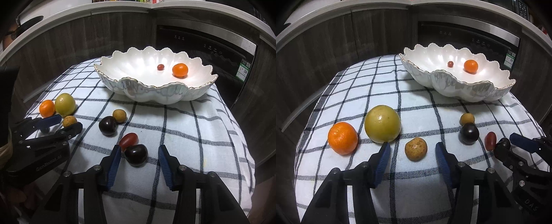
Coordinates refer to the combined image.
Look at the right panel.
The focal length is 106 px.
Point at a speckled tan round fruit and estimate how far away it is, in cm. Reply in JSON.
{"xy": [416, 149], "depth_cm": 10.8}
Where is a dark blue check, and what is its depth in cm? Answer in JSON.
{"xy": [419, 189], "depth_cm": 9.4}
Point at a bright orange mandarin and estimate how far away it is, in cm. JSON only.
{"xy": [343, 137], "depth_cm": 10.6}
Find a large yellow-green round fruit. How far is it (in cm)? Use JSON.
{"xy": [382, 124], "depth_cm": 11.4}
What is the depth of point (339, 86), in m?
0.237
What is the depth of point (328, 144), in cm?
12.6
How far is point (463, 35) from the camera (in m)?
0.370
